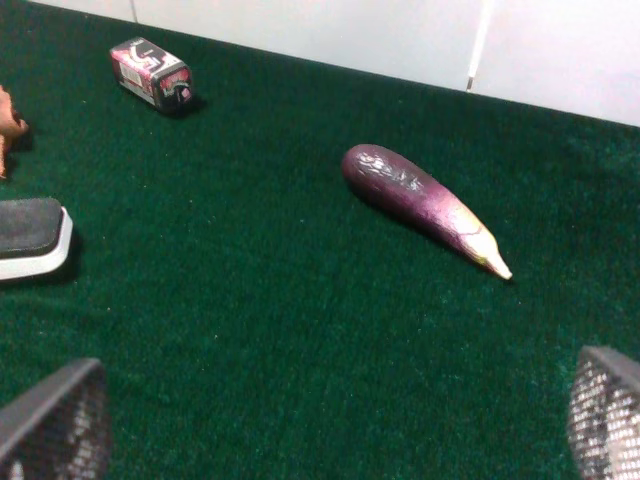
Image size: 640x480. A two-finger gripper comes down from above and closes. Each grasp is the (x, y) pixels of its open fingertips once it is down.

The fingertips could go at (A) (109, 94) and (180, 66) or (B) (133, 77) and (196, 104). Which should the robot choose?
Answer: A

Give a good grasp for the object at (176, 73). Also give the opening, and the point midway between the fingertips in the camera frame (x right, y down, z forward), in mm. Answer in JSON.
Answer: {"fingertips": [[131, 108], [194, 74]], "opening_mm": 82, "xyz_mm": [-160, -152, 620]}

